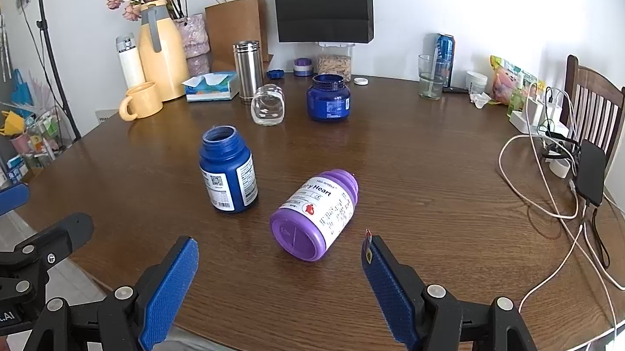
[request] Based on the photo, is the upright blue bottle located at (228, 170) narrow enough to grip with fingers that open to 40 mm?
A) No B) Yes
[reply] A
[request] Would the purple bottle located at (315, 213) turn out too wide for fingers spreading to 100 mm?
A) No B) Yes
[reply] A
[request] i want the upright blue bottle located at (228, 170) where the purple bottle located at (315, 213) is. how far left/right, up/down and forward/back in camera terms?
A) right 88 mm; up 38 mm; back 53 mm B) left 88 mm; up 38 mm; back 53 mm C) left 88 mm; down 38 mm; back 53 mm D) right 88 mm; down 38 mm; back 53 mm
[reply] D
